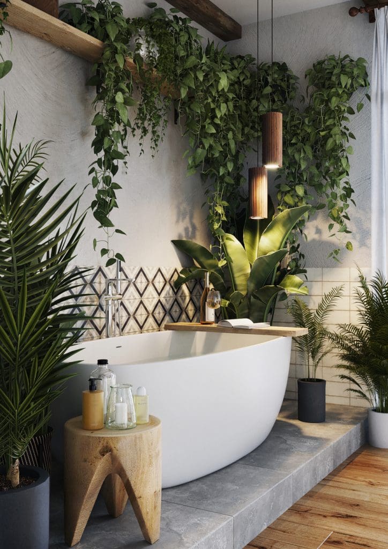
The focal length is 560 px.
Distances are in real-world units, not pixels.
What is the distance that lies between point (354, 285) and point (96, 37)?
103 inches

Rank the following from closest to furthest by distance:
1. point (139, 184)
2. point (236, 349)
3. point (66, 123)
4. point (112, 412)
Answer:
point (112, 412)
point (236, 349)
point (66, 123)
point (139, 184)

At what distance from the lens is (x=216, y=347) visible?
3820mm

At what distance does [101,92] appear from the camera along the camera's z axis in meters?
3.24

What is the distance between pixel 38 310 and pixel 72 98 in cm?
191

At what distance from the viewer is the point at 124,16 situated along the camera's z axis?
12.1 feet

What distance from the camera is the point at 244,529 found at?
236 cm

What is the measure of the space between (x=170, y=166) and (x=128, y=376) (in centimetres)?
228

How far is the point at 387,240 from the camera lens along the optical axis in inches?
169

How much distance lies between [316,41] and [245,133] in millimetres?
959

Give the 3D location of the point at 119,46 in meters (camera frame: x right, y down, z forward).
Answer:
(-0.43, -1.30, 3.20)

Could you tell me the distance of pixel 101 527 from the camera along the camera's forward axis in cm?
219

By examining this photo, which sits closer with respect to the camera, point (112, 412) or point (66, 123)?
point (112, 412)

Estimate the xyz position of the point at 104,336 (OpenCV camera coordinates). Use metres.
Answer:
(-0.57, 0.39, 3.56)

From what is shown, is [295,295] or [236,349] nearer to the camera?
[236,349]

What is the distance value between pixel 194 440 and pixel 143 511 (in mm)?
620

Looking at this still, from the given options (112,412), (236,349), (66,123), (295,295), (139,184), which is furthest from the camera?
(295,295)

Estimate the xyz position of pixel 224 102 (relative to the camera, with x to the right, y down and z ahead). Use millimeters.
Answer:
(234, -1309, 4250)

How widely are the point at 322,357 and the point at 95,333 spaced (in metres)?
1.83

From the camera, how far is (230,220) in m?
4.68

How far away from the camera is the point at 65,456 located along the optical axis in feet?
6.93

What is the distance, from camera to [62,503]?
7.99ft

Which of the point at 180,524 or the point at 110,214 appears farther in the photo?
the point at 110,214
